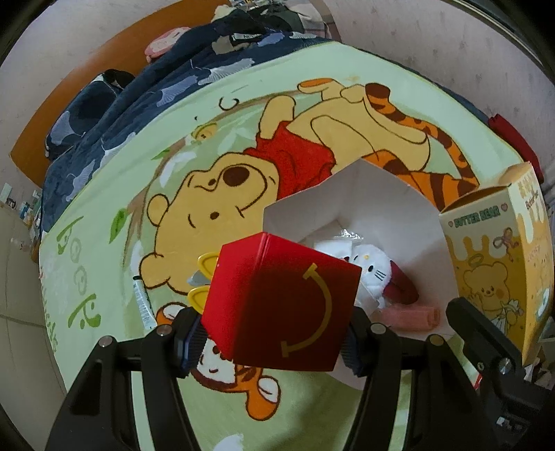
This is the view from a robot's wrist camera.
Depth of the small tube seen at 144,302 from the viewer (millimeters)? Roughly is fine. Answer in a sentence.
Answer:
It's 361 millimeters away.
How far back from the red box seen at 278,305 is the open white box seen at 364,194 along the optical axis (millimeters)? Roughly is fine. Answer in a sentence.
Answer:
Depth difference is 155 millimeters.
For this image, determine the depth of the pink roll seen at 413,317. I need it in millimeters. Roughly is fine. Tell me briefly.
Answer:
Depth: 181 millimeters.
Let me know how far beyond the spot at 409,255 the navy quilt seen at 139,101 sits along the viewing direction. I need it in millimeters. Roughly is fine. Answer in a sentence.
Answer:
That's about 521 millimeters.
How far do you reckon the green Winnie-the-Pooh blanket seen at 114,194 is from the small tube seen at 144,302 (millimeters)? Roughly is fine. Tell me briefly.
Answer:
Estimated: 354 millimeters.
What's the distance from my viewpoint to the Hello Kitty plush seen at 373,269 (millimeters)? Roughly is fine. Tell me briefly.
Answer:
Roughly 242 millimeters from the viewpoint.
